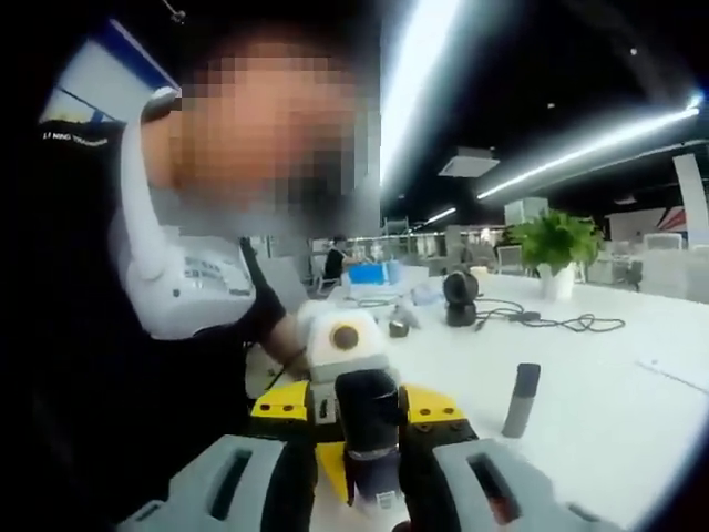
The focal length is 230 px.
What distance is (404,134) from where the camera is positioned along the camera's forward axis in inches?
121.58

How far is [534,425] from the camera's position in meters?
0.18

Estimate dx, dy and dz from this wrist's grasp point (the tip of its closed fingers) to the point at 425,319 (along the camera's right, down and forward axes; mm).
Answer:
(172, 79, 572)

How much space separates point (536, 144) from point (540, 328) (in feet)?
13.13

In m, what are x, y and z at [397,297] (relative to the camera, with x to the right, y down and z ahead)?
(0.145, 0.100, 1.089)

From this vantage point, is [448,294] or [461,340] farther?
[448,294]

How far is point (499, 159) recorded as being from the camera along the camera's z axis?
3421 mm

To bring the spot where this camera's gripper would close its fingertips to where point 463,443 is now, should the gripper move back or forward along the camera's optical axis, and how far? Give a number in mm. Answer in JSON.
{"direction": "back", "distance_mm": 69}

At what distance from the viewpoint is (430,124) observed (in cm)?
279.1

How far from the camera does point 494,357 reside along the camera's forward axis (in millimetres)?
376

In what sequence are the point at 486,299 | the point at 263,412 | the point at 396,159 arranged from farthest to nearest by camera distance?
the point at 396,159 > the point at 486,299 > the point at 263,412

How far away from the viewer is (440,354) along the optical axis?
0.44m

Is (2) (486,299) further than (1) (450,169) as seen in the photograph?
No

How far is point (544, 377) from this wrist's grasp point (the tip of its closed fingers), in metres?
0.32

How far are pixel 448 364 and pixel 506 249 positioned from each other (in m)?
3.48

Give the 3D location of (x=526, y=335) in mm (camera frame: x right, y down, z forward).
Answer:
(372, 137, 441)

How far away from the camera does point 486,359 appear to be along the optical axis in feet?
1.23

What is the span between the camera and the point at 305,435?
0.198 ft

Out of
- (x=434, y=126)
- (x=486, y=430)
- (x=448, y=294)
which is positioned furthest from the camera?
(x=434, y=126)

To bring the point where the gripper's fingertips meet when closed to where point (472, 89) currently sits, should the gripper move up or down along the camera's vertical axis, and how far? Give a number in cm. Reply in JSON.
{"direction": "up", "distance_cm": 224.4}

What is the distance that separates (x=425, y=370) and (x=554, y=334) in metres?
0.33

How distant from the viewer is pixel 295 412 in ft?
0.24

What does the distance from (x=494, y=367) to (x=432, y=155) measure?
13.852 ft

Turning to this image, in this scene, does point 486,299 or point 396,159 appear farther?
point 396,159

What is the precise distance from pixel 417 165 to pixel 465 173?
1.00 meters

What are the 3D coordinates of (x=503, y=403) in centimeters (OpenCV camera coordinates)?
(18.1, 16.8, 23.7)

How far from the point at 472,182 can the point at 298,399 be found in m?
5.48
